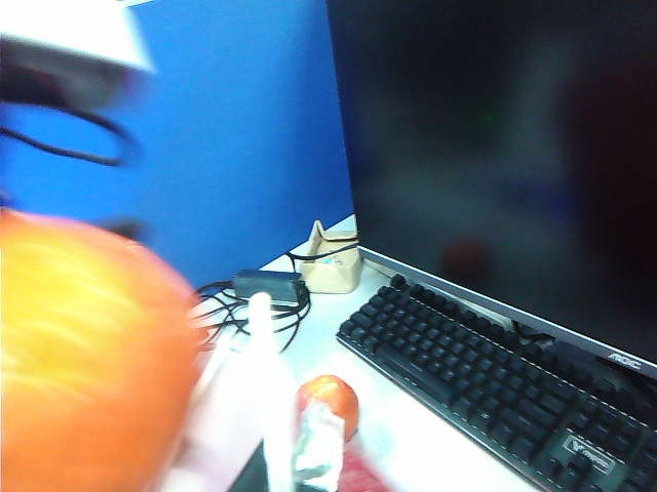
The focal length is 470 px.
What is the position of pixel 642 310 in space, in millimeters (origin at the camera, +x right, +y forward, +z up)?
(250, 381, -53)

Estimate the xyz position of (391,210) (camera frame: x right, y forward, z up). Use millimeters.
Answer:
(64, 523, 38)

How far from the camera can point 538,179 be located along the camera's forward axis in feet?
1.258

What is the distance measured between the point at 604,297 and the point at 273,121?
52.9 centimetres

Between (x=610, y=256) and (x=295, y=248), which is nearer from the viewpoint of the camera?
(x=610, y=256)

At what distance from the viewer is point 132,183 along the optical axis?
638mm

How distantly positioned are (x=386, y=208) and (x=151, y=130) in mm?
337

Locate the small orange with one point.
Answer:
[331,403]

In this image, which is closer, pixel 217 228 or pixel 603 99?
pixel 603 99

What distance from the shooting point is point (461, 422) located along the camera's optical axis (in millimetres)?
511

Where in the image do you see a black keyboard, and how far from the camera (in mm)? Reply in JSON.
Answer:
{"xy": [482, 380], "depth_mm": 531}

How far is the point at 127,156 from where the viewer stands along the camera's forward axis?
24.41 inches

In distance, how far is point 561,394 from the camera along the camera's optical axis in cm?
49.6

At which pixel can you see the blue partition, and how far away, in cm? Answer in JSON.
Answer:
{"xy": [247, 123], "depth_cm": 71.3}

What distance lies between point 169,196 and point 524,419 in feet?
1.764

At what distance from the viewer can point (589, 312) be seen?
1.365 feet

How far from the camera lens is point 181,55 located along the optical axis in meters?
0.613

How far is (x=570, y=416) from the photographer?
48.1 centimetres

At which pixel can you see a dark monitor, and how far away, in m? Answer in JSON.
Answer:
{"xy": [513, 154], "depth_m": 0.386}

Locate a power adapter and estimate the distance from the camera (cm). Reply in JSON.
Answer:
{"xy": [269, 282], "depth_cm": 72.0}

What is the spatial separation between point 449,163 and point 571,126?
0.373 ft

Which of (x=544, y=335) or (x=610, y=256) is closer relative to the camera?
(x=610, y=256)
